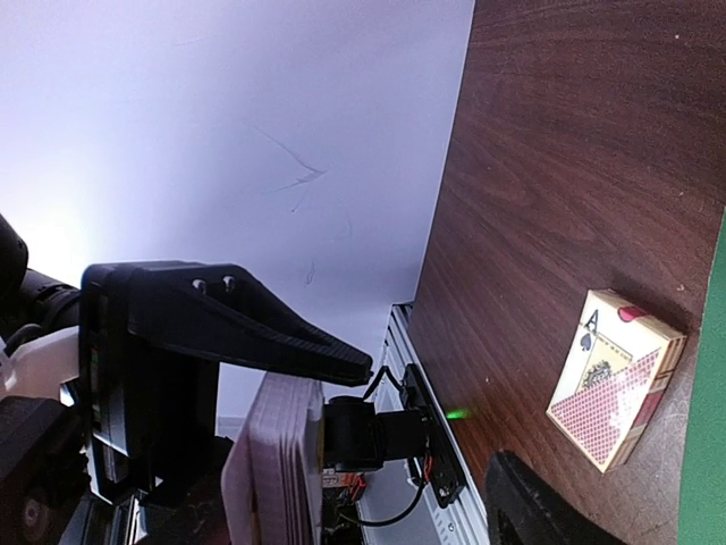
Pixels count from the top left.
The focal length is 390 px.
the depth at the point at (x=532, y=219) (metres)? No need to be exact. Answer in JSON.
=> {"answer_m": 0.29}
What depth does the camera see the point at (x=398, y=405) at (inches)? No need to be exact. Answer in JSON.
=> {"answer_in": 22}
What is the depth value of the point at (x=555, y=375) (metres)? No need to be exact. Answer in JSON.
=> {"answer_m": 0.25}
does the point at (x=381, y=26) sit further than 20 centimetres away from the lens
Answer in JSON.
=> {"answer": true}
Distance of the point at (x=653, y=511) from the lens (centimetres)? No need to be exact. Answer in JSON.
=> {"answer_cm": 15}
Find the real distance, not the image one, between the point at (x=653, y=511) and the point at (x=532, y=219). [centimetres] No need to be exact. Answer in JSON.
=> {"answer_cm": 23}
